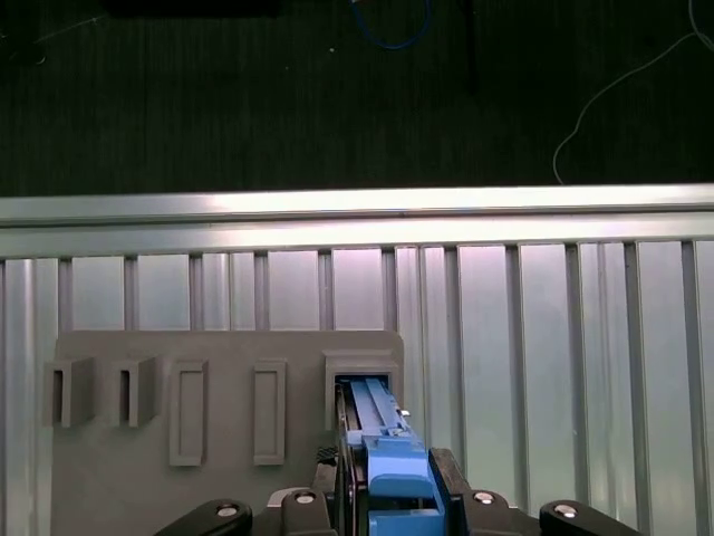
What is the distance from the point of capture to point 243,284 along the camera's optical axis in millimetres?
272

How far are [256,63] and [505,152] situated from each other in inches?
26.28

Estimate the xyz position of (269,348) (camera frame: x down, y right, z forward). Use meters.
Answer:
(0.045, -0.052, 0.263)

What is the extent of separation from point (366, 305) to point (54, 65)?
1.200 metres

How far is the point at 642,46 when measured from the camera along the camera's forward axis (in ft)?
3.855

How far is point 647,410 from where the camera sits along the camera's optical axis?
0.283 meters

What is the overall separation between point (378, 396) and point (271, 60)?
3.595 feet

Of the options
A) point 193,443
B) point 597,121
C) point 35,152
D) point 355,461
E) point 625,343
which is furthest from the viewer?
point 597,121

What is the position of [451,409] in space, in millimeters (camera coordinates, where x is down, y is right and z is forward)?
(85, 59, 277)

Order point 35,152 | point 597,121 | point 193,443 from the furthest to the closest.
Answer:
point 597,121 > point 35,152 > point 193,443

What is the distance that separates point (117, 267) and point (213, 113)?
0.923m

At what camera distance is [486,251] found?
0.281 meters

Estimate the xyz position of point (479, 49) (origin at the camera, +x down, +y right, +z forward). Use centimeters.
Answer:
(-57.9, 31.5, 113.3)

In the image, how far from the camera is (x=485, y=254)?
0.281 meters

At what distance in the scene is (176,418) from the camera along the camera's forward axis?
253 mm

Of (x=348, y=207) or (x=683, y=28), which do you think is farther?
(x=683, y=28)

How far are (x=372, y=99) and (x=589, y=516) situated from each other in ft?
3.684

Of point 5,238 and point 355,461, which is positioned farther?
point 5,238

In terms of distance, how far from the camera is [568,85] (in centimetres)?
115.1

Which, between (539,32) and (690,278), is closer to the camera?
(690,278)

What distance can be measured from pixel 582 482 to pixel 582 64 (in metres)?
1.205

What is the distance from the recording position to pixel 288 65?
109.4 centimetres

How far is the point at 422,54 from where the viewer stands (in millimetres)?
1120
